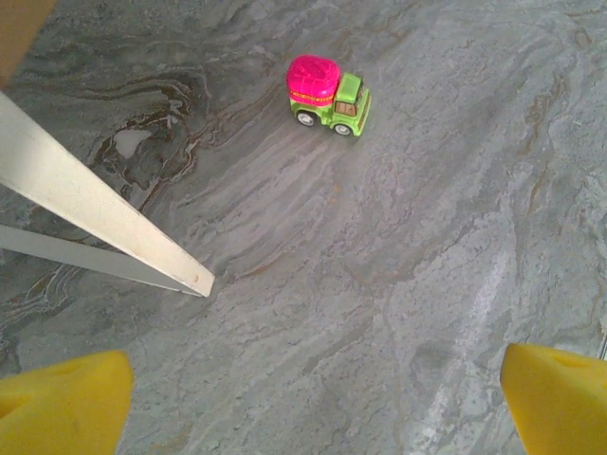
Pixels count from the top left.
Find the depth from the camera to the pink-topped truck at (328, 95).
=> I'd estimate 8.2 inches.
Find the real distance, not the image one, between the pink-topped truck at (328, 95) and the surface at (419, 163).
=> About 2.8 inches apart.
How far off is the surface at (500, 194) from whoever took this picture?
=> Roughly 9.0 inches from the viewpoint.
